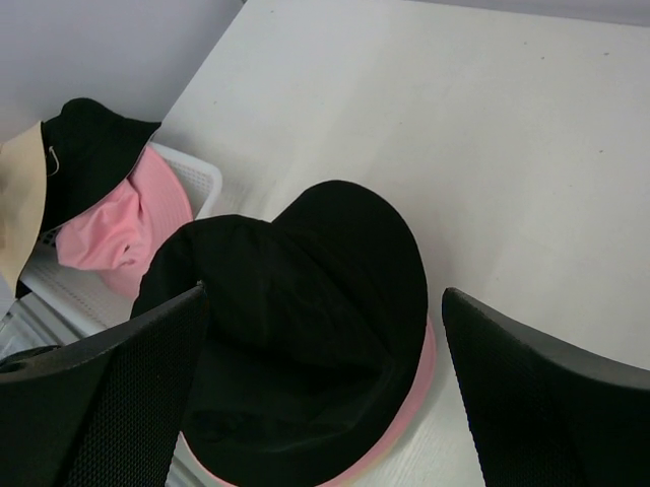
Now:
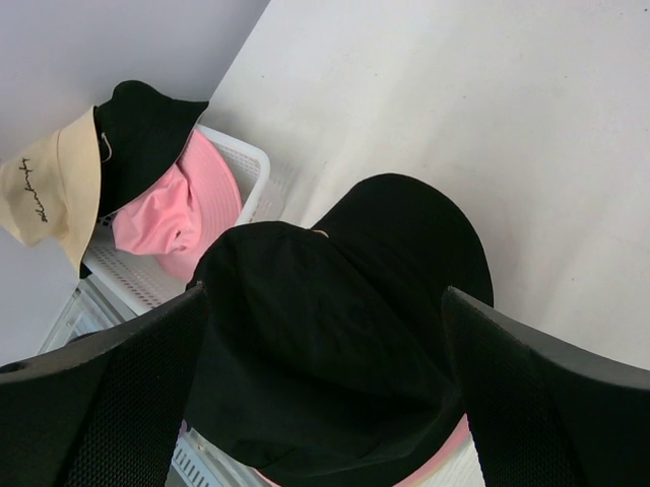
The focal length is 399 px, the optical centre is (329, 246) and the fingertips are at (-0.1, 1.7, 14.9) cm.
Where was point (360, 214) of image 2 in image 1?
[308, 213]
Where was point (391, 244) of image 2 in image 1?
[337, 236]
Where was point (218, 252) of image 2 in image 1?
[175, 244]
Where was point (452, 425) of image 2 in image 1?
[397, 405]
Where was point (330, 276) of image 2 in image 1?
[282, 258]
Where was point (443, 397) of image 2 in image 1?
[384, 365]
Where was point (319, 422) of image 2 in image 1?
[271, 388]
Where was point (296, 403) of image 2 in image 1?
[249, 372]
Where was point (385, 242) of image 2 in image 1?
[331, 235]
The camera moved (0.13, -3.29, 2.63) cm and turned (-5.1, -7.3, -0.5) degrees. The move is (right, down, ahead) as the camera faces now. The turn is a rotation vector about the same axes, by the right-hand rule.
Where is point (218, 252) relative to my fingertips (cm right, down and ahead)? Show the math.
Same point in image 1: (175, 244)
Lens distortion: small
Without the rotation = (175, 244) rotated by (5.1, 7.3, 0.5) degrees = (231, 208)
Shift in y = 208 − 252 = -44 px
Pixels from centre = 208 − 246 = -38 px
Depth = (focal length × move down − pixels from centre × move ahead) / shift = (399 × (-3.29) − (-38) × 2.63) / (-44) = (-1312.71 − (-99.94)) / (-44) = -1212.77 / (-44) = 27.6 cm
Right of the camera = (x − centre x) × depth / focal length = (218 − 329) × 27.6 / 399 = -7.7 cm
Down from the camera = (y − centre y) × depth / focal length = (252 − 246) × 27.6 / 399 = 0.4 cm
Offset = (right, down, depth) − fingertips = (-7.7, 0.4, 27.6) − (-0.1, 1.7, 14.9) = (-7.6, -1.3, 12.7) cm
Would closing now pinch that exact spot? no
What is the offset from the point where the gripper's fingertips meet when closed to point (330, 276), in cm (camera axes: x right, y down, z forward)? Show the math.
Same point in image 1: (282, 258)
Lens distortion: small
Without the rotation = (282, 258) rotated by (5.1, 7.3, 0.5) degrees = (333, 222)
Shift in y = 222 − 276 = -54 px
Pixels from centre = 222 − 246 = -24 px
Depth = (focal length × move down − pixels from centre × move ahead) / shift = (399 × (-3.29) − (-24) × 2.63) / (-54) = (-1312.71 − (-63.12)) / (-54) = -1249.59 / (-54) = 23.1 cm
Right of the camera = (x − centre x) × depth / focal length = (330 − 329) × 23.1 / 399 = 0.1 cm
Down from the camera = (y − centre y) × depth / focal length = (276 − 246) × 23.1 / 399 = 1.7 cm
Offset = (right, down, depth) − fingertips = (0.1, 1.7, 23.1) − (-0.1, 1.7, 14.9) = (0.2, 0.0, 8.2) cm
Would closing now pinch that exact spot? no
